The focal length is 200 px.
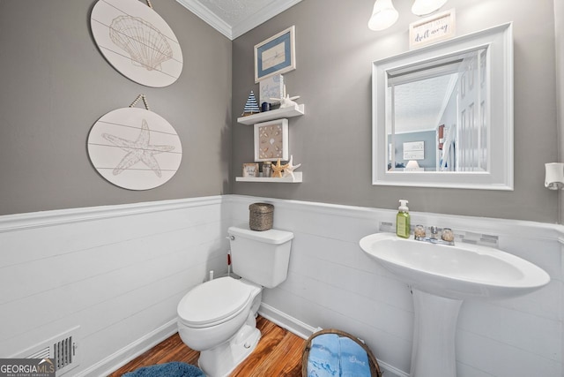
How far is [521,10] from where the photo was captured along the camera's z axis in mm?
892

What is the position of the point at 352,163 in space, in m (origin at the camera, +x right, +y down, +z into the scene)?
(0.45, -0.16, 1.33)

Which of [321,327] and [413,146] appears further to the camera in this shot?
[321,327]

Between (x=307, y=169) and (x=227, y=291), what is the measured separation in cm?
99

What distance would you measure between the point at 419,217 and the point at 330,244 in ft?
1.80

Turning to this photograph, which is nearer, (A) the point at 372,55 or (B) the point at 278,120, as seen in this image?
(A) the point at 372,55

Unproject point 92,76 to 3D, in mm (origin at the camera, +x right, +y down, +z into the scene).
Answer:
(-1099, -647, 1186)

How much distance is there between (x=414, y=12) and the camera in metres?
1.01

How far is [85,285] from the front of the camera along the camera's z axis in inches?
46.0

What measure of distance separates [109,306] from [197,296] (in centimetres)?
53

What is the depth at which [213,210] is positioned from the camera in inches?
71.9

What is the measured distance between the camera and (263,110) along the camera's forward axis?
1604 mm

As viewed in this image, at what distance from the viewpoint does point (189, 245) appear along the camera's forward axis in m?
1.66

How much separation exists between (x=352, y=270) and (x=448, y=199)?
2.21ft

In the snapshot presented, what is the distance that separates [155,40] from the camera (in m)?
1.43

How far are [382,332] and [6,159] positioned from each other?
2.15 metres

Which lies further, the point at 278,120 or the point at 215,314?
the point at 278,120

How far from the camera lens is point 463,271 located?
0.94m

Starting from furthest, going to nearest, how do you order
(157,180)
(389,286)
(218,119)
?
(218,119) → (157,180) → (389,286)

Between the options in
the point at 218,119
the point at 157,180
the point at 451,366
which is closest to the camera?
the point at 451,366

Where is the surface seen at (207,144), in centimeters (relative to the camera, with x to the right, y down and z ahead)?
(-64, -38, 177)

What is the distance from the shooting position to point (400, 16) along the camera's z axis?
1148 millimetres

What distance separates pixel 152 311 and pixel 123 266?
41 cm
